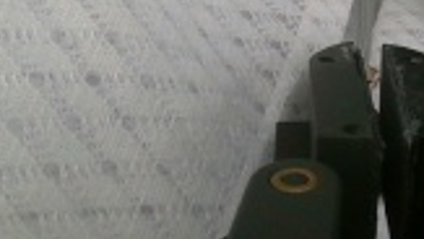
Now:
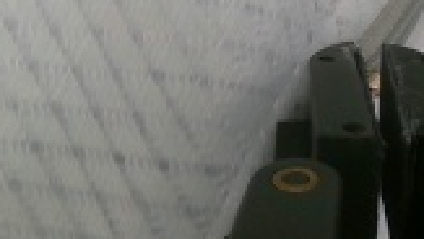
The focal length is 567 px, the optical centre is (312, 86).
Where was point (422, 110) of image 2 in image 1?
on the gripper
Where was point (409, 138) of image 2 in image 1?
on the gripper
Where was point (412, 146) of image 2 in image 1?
on the gripper
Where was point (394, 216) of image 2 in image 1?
on the gripper
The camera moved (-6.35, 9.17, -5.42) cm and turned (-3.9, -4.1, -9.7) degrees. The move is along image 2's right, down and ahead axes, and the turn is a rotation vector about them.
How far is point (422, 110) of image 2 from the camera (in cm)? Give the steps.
Match in image 1: it moves with the camera, so can't triangulate
Depth by eye: about 8.6 cm
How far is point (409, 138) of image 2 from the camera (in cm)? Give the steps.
Match in image 1: it moves with the camera, so can't triangulate
Depth by eye: about 8.0 cm
